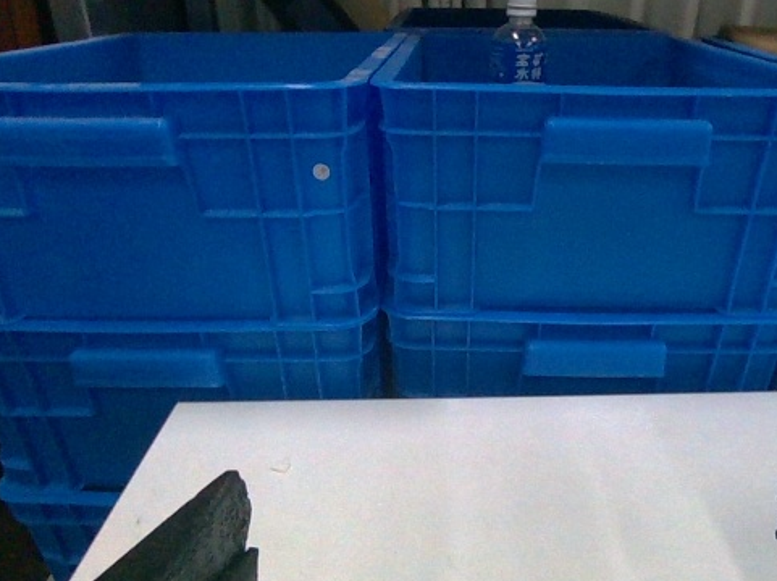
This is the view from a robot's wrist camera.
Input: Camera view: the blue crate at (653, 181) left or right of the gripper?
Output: right
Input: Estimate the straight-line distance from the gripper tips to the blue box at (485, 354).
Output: roughly 39.4cm
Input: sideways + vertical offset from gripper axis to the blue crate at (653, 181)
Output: right 11.9cm; down 5.2cm
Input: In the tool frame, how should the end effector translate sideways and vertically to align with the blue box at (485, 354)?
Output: right 1.0cm; down 18.4cm
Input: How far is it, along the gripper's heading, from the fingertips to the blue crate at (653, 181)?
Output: roughly 35.1cm
